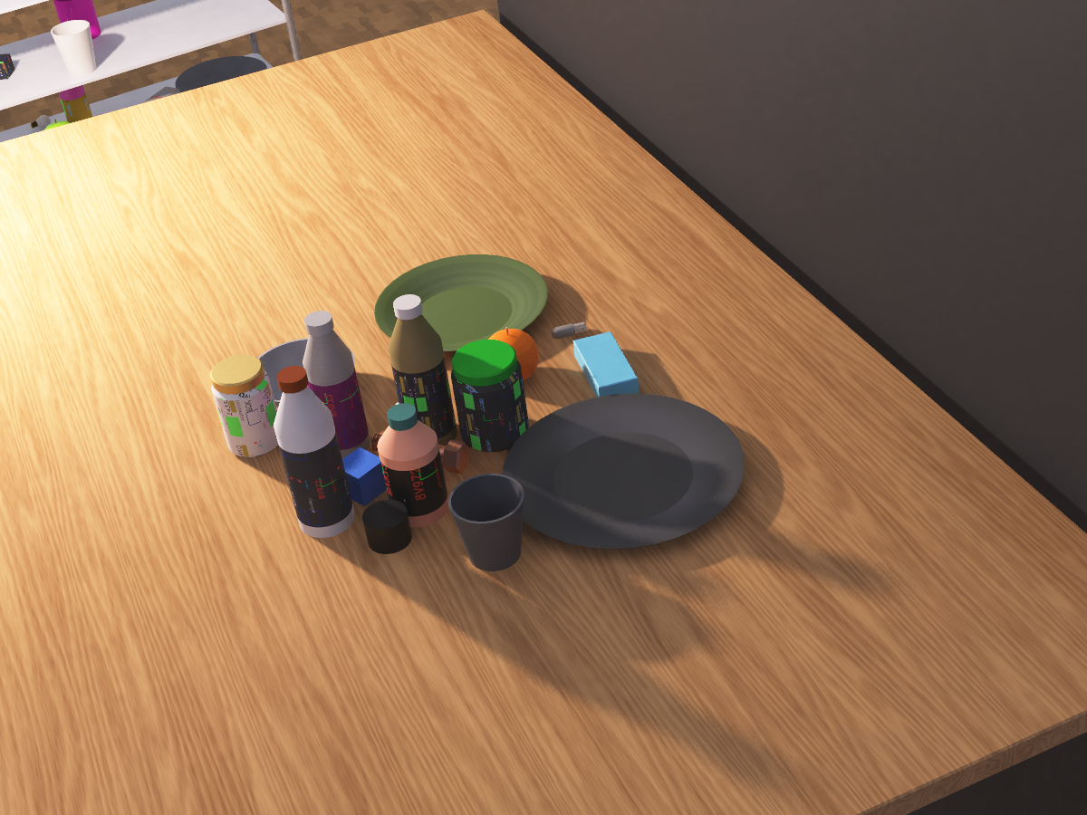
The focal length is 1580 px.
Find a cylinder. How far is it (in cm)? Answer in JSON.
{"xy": [387, 526], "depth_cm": 164.2}
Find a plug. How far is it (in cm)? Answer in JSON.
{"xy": [568, 330], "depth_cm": 193.8}
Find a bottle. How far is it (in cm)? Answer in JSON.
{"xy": [312, 457], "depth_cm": 162.7}
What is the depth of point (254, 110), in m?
2.552
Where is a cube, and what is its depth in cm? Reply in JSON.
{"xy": [364, 476], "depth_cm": 171.0}
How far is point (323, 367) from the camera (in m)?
1.721
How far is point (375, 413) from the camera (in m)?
1.861
